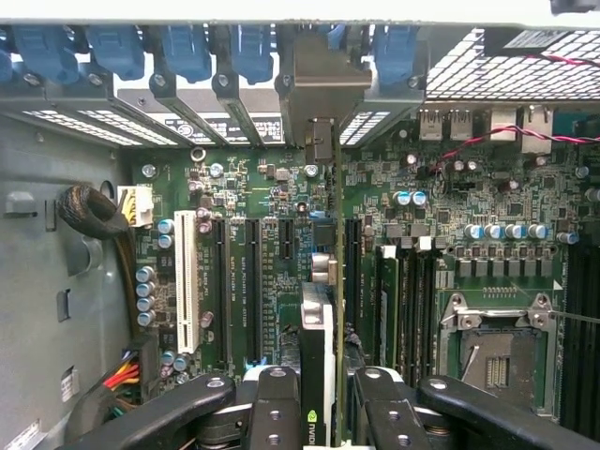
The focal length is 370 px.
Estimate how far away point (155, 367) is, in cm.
22.4
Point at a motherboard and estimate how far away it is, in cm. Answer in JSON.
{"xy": [281, 187], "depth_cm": 22.8}
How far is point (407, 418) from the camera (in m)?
0.08
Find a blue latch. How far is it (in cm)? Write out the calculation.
Pixel: (187, 47)
Edge pixels: (166, 57), (206, 48)
Size in pixels = sqrt((206 - 166)**2 + (57 - 48)**2) = 41 px
Real size ~ 1.2 cm
Depth = focal length * real size / size in pixels = 370 * 1.2 / 41 = 10.8 cm
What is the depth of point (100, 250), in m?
0.20
